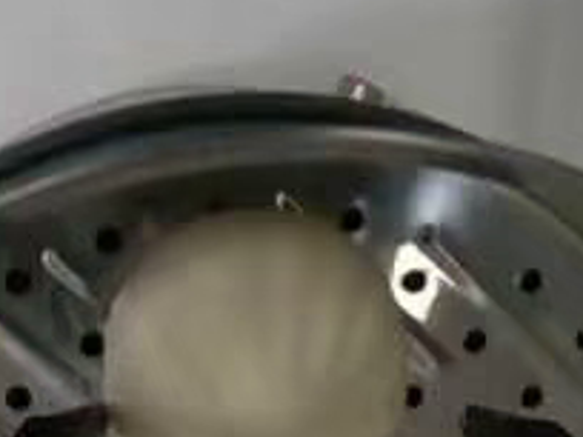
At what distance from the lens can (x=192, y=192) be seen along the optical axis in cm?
23.3

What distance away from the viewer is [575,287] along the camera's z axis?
0.261 m

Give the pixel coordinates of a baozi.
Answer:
[250,361]

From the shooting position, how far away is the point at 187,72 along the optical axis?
1.223ft

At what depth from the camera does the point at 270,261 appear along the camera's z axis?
213 mm

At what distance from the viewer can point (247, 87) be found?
377 millimetres

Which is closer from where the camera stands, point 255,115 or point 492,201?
point 255,115

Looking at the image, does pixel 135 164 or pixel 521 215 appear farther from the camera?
pixel 521 215

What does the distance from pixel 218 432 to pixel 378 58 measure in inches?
8.66

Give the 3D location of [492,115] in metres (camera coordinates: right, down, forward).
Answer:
(0.085, -0.044, 0.403)

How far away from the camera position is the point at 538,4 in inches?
15.74

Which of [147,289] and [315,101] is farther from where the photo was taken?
[147,289]

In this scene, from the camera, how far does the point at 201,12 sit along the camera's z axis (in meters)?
0.370

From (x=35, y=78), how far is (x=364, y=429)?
0.214 m

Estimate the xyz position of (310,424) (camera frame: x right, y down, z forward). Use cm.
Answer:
(0.4, 4.5, 20.7)

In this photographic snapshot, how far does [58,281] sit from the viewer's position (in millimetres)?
231

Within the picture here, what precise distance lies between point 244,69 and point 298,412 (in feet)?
0.656

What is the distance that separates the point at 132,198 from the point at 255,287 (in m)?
0.042
